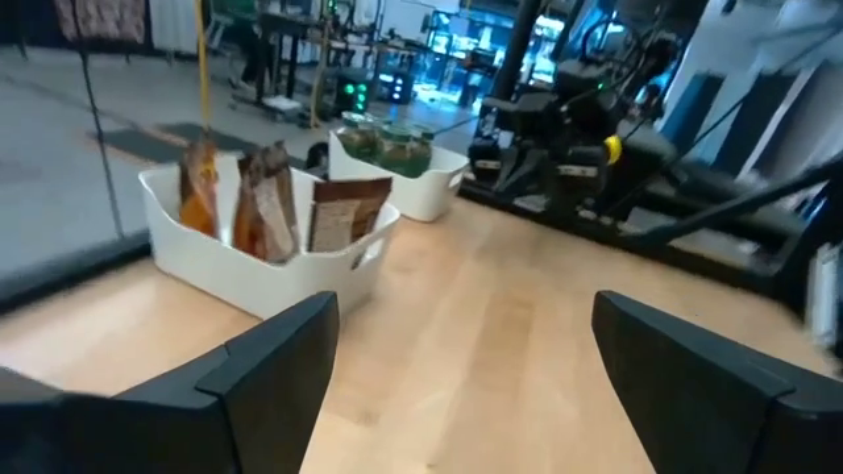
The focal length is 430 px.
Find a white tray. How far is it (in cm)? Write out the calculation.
Position in the image: (423, 195)
Edge pixels: (330, 169), (457, 188)
Apparent size = sqrt((457 - 330)^2 + (188 - 169)^2) = 128 px
Actual size ≈ 19.9 cm
Distance from the camera = focal length * actual size / apparent size = 430 * 19.9 / 128 = 66.9 cm
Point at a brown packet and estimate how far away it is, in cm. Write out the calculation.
Position in the image: (265, 235)
Edge pixels: (265, 148), (265, 260)
Apparent size = 260 - 148 = 112 px
Actual size ≈ 8.8 cm
Distance from the camera = focal length * actual size / apparent size = 430 * 8.8 / 112 = 33.8 cm
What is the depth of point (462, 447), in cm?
28.1
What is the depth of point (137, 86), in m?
4.282
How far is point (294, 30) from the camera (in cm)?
436.2
